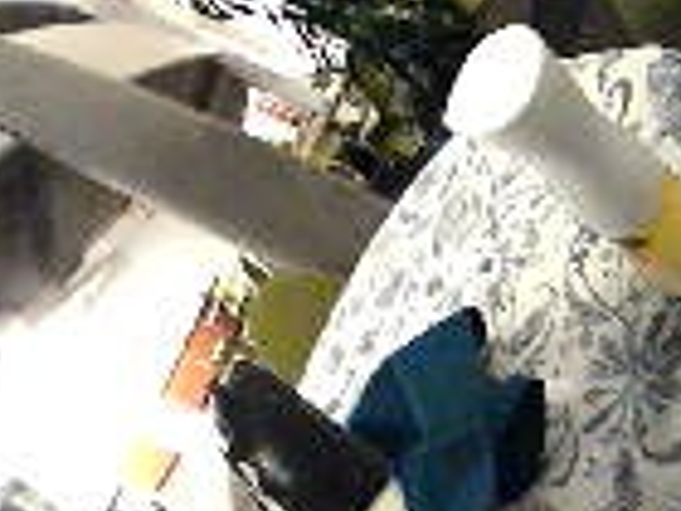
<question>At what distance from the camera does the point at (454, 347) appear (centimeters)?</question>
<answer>I'd estimate 36.8 cm.</answer>
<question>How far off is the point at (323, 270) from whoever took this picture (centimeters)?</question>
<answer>Close to 194.6 cm.</answer>
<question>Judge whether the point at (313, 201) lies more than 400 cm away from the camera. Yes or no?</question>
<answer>No.</answer>
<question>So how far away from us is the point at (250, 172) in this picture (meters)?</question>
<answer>Looks like 1.797 m.</answer>
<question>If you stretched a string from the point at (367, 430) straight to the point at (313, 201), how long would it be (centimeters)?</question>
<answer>It comes to 159.4 cm.</answer>
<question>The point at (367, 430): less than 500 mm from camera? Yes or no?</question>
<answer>Yes.</answer>
